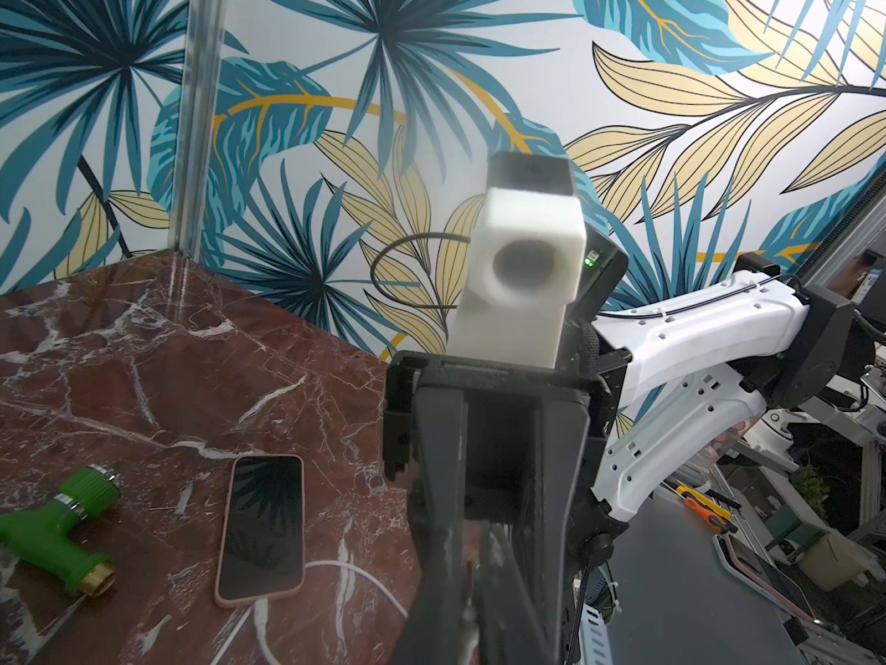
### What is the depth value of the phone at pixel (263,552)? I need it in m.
about 0.369 m

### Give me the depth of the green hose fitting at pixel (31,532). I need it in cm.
about 29.1 cm

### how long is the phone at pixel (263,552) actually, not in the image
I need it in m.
about 0.144 m

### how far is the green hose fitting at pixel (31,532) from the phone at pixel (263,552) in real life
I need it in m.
about 0.171 m

